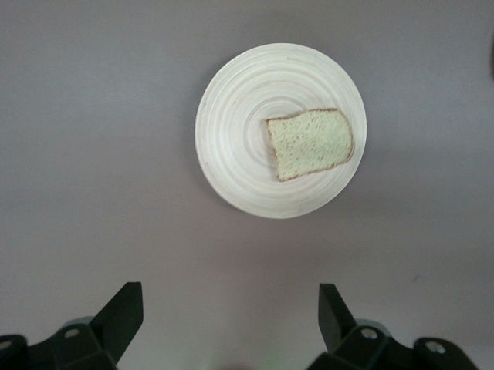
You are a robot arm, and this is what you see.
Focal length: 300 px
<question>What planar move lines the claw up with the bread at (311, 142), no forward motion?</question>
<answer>Move 0.120 m right and 0.110 m up to align with the bread at (311, 142).</answer>
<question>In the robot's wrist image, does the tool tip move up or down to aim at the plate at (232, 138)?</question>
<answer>Up, in its own frame.</answer>
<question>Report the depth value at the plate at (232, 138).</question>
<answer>Depth: 0.546 m.</answer>
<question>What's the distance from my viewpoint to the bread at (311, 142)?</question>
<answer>0.535 m.</answer>
